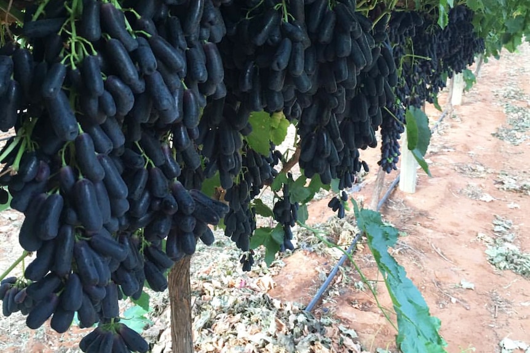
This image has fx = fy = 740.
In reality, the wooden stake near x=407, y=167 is 9 centimetres wide.
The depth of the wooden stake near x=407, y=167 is 410 centimetres.
